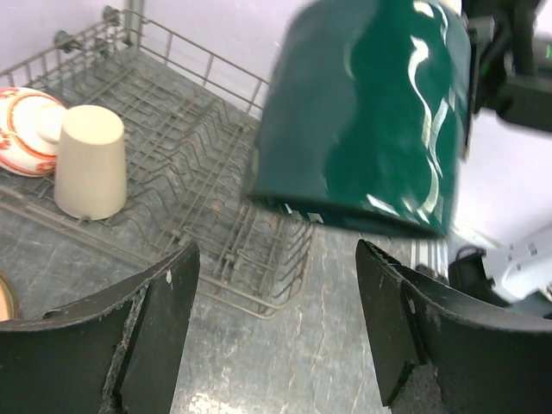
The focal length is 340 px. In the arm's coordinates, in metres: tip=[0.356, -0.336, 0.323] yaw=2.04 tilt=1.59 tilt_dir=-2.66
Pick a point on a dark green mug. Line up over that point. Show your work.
Dark green mug: pixel (355, 151)
Going straight down, the gripper lands at: (277, 250)
Error right in the picture ≈ 0.004 m
Error up in the picture ≈ 0.001 m
Picture right, in the arm's axes = (cos(yaw), sin(yaw)) = (cos(2.04), sin(2.04)) = (-0.452, 0.892)
Picture up, in the arm's axes = (-sin(yaw), cos(yaw)) = (-0.892, -0.452)
Move = error right × picture right + error up × picture up = 0.004 × (-0.452, 0.892) + 0.001 × (-0.892, -0.452) = (-0.003, 0.003) m
New position = tip + move = (0.356, -0.336) + (-0.003, 0.003) = (0.353, -0.333) m
Distance to move = √((-0.003)² + 0.003²) = 0.004 m
Lined up before the move (within 0.02 m)? 0.004 < 0.02, so yes
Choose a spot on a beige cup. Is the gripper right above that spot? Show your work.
Beige cup: pixel (90, 170)
Going straight down, the gripper lands at: (277, 250)
Error right in the picture ≈ -0.151 m
Error up in the picture ≈ 0.198 m
Picture right, in the arm's axes = (cos(yaw), sin(yaw)) = (cos(2.04), sin(2.04)) = (-0.452, 0.892)
Picture up, in the arm's axes = (-sin(yaw), cos(yaw)) = (-0.892, -0.452)
Move = error right × picture right + error up × picture up = -0.151 × (-0.452, 0.892) + 0.198 × (-0.892, -0.452) = (-0.108, -0.224) m
New position = tip + move = (0.356, -0.336) + (-0.108, -0.224) = (0.248, -0.560) m
Distance to move = √((-0.108)² + (-0.224)²) = 0.249 m
Lined up (within 0.02 m)? 0.249 ≥ 0.02, so no
